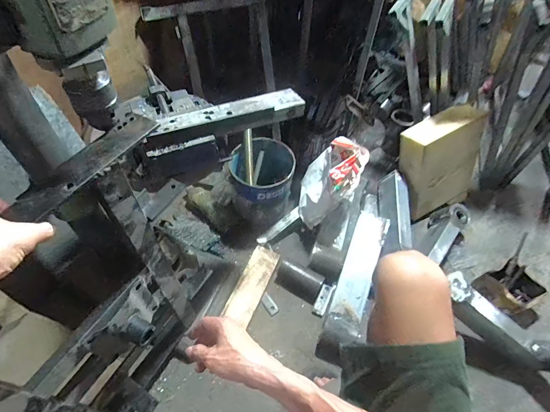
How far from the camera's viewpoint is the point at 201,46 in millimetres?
1250

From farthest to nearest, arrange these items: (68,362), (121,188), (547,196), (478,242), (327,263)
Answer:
1. (547,196)
2. (478,242)
3. (327,263)
4. (68,362)
5. (121,188)

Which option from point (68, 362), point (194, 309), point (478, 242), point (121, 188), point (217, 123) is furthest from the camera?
point (478, 242)

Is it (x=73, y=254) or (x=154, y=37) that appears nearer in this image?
(x=73, y=254)

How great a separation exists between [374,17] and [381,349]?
34.45 inches

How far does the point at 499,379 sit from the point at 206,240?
0.810m

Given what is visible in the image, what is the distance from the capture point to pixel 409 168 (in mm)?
998

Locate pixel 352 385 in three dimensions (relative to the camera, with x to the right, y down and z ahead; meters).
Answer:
(0.113, 0.266, 0.489)

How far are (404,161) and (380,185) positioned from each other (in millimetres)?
96

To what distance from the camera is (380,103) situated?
1.351 m

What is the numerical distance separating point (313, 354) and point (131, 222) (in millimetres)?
595

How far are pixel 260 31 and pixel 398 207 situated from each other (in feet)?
2.343

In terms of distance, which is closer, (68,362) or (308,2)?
(68,362)

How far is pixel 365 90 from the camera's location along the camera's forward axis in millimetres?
1383

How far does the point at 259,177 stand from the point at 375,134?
1.924 feet

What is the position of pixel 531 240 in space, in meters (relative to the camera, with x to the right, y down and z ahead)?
(0.798, 0.108, 1.088)

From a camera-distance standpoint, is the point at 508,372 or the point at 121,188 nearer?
the point at 121,188

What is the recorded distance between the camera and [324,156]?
0.971 m

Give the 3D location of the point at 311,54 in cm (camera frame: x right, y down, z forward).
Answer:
(11.6, -49.3, 106.0)

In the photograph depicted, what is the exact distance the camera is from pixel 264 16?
103.6 cm

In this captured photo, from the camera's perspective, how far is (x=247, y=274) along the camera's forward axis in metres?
0.914

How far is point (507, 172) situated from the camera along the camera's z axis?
47.70 inches

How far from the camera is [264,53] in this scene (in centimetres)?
107.4
